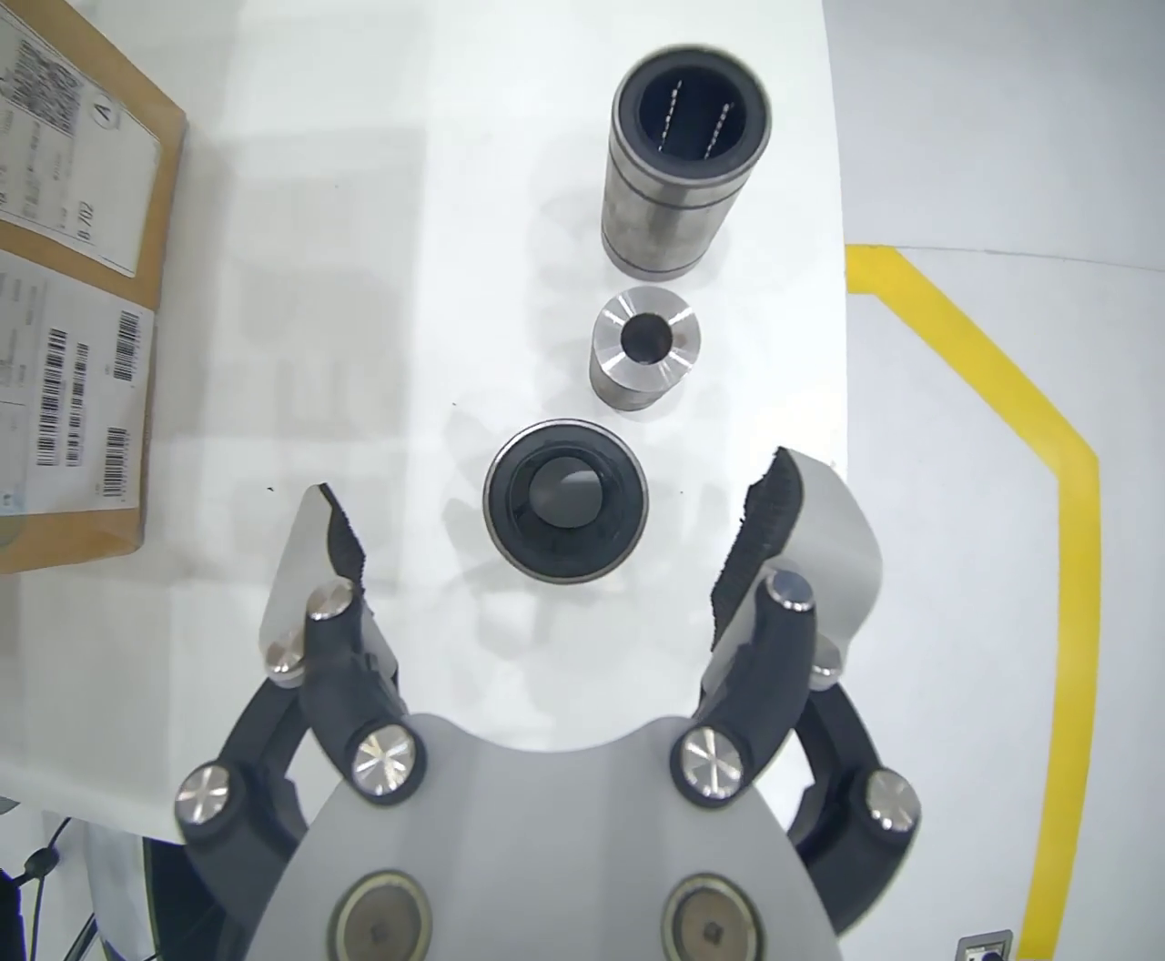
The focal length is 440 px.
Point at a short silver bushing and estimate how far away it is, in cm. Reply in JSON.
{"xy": [645, 350], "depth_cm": 15.7}
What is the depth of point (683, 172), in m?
0.130
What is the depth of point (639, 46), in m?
0.200
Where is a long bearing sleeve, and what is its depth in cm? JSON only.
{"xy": [685, 174], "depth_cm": 13.0}
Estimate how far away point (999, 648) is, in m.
0.725
